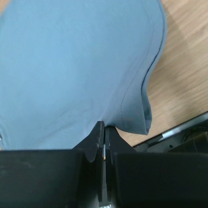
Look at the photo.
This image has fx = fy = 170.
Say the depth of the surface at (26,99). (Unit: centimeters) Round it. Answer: The range from the camera to the surface at (26,99) is 49 cm.
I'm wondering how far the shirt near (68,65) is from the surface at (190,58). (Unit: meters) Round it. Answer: Between the surface at (190,58) and the shirt near (68,65), the distance is 0.25 m.
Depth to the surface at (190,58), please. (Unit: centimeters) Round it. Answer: The surface at (190,58) appears at a camera distance of 27 cm.
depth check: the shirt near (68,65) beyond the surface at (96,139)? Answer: yes
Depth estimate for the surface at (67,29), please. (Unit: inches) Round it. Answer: Looking through the camera, the surface at (67,29) is about 15 in away.
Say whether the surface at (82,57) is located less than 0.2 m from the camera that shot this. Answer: no
